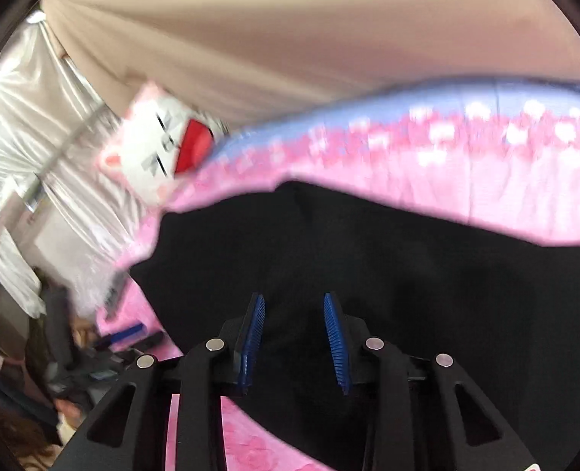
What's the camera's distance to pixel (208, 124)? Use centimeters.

58.5 centimeters, roughly.

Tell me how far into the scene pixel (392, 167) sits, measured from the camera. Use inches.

About 8.7 inches.

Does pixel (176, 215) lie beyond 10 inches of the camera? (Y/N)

Y

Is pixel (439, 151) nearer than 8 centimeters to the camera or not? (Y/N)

N

